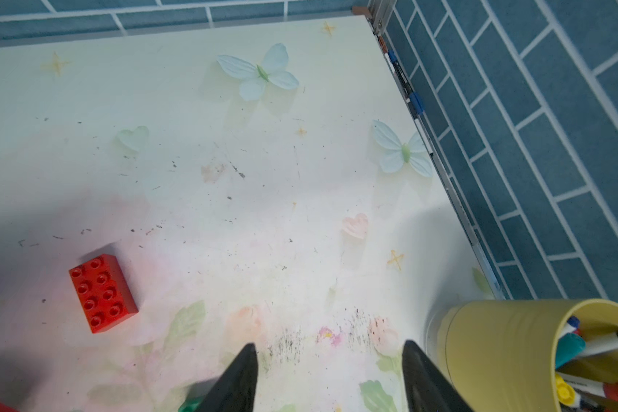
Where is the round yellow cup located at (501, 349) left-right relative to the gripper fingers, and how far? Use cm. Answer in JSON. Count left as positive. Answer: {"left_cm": -15.4}
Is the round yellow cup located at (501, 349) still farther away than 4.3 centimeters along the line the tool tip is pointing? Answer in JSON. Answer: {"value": true}
